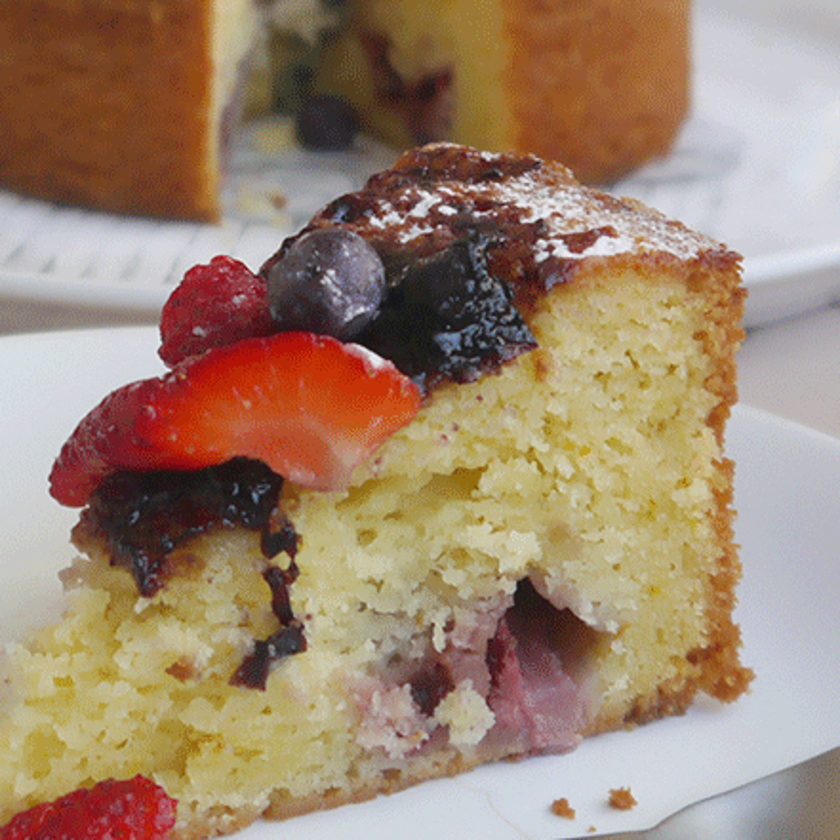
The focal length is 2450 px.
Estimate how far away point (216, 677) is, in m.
0.259
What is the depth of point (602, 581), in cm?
26.9
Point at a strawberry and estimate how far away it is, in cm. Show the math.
Position in the image: (250, 412)
Edge pixels: (67, 442), (418, 389)
Span in the image = √((418 − 67)² + (442 − 389)²) = 355 px
Physical span ≈ 3.6 cm
Distance = focal length × physical span ÷ span in the image = 2450 × 3.6 ÷ 355 = 24.8 cm
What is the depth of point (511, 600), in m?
0.267
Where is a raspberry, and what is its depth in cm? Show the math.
Position in the image: (212, 309)
Edge pixels: (159, 347), (261, 279)
Span in the image = √((261 − 159)² + (347 − 279)²) = 123 px
Physical span ≈ 1.3 cm
Distance = focal length × physical span ÷ span in the image = 2450 × 1.3 ÷ 123 = 25.9 cm
